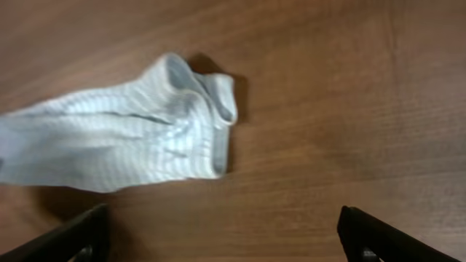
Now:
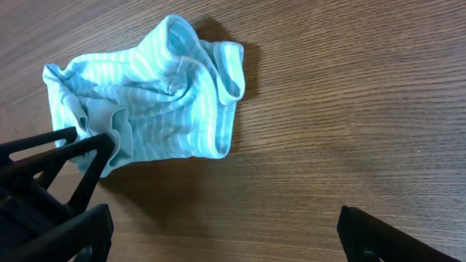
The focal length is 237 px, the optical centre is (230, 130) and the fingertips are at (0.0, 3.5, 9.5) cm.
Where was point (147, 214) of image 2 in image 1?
[142, 239]
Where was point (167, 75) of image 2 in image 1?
[168, 105]
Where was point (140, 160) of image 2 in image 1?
[138, 185]
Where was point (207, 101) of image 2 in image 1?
[203, 127]
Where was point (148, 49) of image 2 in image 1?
[149, 84]
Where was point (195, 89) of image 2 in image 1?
[192, 116]
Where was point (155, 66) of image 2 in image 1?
[157, 98]
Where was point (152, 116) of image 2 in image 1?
[151, 143]
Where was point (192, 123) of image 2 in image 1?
[190, 148]
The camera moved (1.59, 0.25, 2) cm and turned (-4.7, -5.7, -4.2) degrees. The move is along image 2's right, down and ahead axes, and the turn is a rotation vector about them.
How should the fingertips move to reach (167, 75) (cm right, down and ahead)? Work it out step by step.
Match in image 1: (168, 105)
Lens distortion: small
Without the rotation = (168, 105) rotated by (4.7, 5.7, 4.2) degrees = (195, 82)
Disparity in x = 195 − 167 = 28 px
Pixels from centre = 195 − 230 = -35 px
Depth = (focal length × move right − pixels from centre × move ahead) / disparity = (237 × 1.59 − (-35) × 2) / 28 = (376.83 − (-70)) / 28 = 446.83 / 28 = 16.0 cm
Right of the camera = (x − centre x) × depth / focal length = (167 − 230) × 16.0 / 237 = -4.3 cm
Down from the camera = (y − centre y) × depth / focal length = (75 − 130) × 16.0 / 237 = -3.7 cm
From the fingertips = (right, down, depth) − fingertips = (-4.3, -3.7, 16.0) − (0.0, 3.5, 9.5) = (-4.3, -7.2, 6.5) cm
If I closed now, would that point be between the fingertips? no
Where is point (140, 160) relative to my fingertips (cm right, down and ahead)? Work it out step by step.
Match in image 1: (138, 185)
Lens distortion: small
Without the rotation = (138, 185) rotated by (4.7, 5.7, 4.2) degrees = (162, 158)
Disparity in x = 162 − 140 = 22 px
Pixels from centre = 162 − 230 = -68 px
Depth = (focal length × move right − pixels from centre × move ahead) / disparity = (237 × 1.59 − (-68) × 2) / 22 = (376.83 − (-136)) / 22 = 512.83 / 22 = 23.3 cm
Right of the camera ≈ -9.0 cm
Down from the camera ≈ 3.0 cm
From the fingertips = (right, down, depth) − fingertips = (-9.0, 3.0, 23.3) − (0.0, 3.5, 9.5) = (-9.0, -0.5, 13.8) cm
If I closed now, would that point be between the fingertips? no
